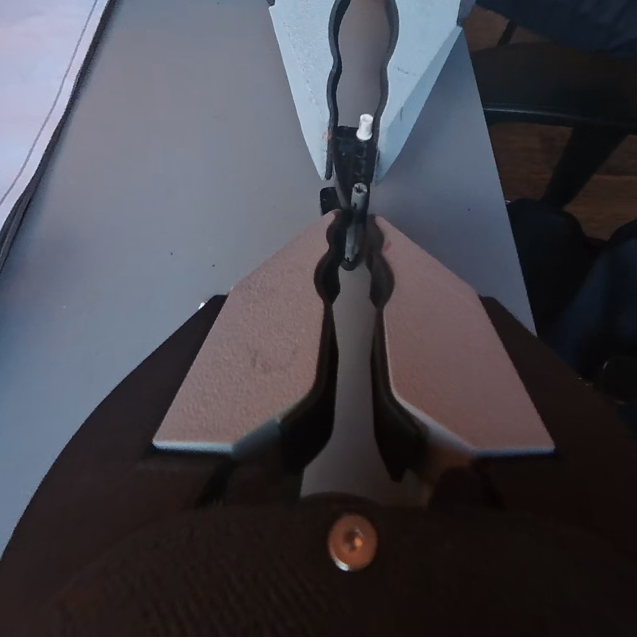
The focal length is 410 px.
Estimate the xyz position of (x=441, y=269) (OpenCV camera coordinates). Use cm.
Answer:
(3.2, -1.4, 10.1)

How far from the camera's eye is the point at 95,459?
7.0 centimetres

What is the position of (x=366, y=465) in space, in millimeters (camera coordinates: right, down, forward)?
(19, 51, 157)

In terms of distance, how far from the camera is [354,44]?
8.63 inches

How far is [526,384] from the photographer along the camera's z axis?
0.074 m

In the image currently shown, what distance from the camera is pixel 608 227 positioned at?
105.4 centimetres

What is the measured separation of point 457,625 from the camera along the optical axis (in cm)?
4.8

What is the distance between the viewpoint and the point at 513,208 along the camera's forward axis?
38.1cm

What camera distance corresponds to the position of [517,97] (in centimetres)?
29.9

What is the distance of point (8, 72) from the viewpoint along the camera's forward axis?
20.4 centimetres

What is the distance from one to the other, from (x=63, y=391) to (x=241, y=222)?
0.092m

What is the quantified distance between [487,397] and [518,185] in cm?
122.7

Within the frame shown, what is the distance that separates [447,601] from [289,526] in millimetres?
20

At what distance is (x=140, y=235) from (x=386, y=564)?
0.168m

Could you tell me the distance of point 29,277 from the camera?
0.176 metres

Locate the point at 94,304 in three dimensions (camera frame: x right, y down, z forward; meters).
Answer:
(-0.088, -0.009, 0.173)
